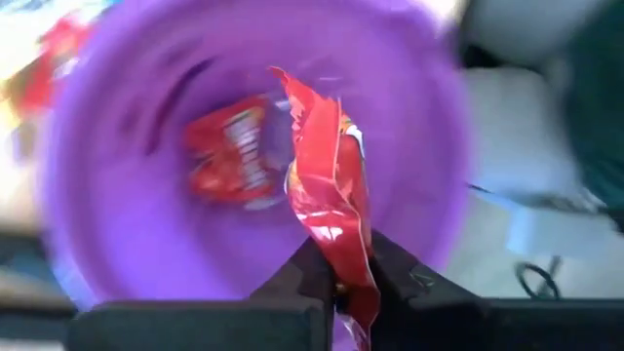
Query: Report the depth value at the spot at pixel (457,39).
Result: Roughly 27.9 cm.
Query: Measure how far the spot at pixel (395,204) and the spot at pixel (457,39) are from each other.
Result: Roughly 18.9 cm.
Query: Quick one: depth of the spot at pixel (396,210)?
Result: Roughly 17.9 cm.
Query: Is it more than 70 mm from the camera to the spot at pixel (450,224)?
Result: Yes.
